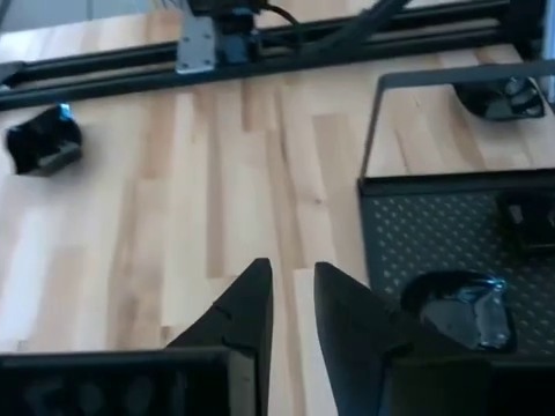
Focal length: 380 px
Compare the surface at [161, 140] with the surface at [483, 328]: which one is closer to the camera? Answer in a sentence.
Checking the surface at [161, 140] against the surface at [483, 328], the one with less depth is the surface at [483, 328].

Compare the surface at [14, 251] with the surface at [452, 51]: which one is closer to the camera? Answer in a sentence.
Checking the surface at [14, 251] against the surface at [452, 51], the one with less depth is the surface at [14, 251].

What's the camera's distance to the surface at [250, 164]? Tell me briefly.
The depth at the surface at [250, 164] is 44 cm.

